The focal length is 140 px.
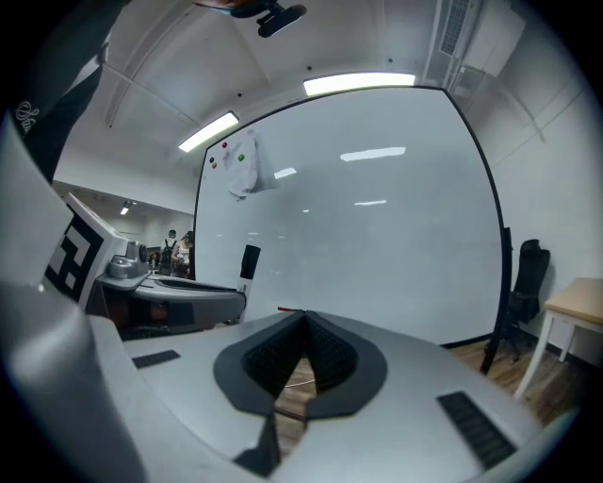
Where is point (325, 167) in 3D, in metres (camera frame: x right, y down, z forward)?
(0.067, -0.229, 0.404)

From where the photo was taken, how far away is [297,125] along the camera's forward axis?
1.484ft

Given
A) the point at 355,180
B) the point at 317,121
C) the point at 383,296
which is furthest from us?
the point at 317,121

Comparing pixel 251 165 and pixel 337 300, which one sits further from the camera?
pixel 251 165

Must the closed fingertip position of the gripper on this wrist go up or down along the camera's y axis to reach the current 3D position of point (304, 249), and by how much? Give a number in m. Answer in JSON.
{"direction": "up", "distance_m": 0.031}

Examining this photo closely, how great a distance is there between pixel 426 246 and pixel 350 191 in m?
0.248

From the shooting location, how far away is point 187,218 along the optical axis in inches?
129.98

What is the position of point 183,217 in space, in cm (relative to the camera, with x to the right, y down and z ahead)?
(-334.3, -68.4, 322.7)

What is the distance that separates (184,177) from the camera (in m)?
2.876

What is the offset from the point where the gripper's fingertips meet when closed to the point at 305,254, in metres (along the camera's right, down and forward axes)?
(0.013, -0.018, 0.300)

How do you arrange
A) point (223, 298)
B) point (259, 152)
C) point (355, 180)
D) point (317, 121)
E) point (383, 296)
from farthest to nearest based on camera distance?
point (259, 152) > point (317, 121) > point (355, 180) > point (383, 296) > point (223, 298)

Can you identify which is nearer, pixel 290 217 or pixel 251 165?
pixel 290 217

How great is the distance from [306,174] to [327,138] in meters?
0.151

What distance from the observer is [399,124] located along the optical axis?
32.5 cm

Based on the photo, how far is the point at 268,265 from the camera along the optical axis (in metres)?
0.448

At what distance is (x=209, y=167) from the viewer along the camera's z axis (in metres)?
0.626

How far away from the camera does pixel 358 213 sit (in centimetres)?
36.2

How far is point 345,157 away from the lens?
0.383m

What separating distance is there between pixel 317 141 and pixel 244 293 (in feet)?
1.623

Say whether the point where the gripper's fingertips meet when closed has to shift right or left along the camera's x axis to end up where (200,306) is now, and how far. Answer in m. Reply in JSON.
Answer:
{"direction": "left", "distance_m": 0.082}

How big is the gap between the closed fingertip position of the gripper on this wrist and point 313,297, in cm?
30.3

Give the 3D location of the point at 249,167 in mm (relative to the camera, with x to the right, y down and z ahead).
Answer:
(-214, -293, 502)

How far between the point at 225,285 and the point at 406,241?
0.635 metres

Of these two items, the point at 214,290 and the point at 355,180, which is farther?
the point at 355,180

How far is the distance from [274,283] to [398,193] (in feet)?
1.456

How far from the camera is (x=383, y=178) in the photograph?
34.2cm

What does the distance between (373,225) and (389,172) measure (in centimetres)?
16.3
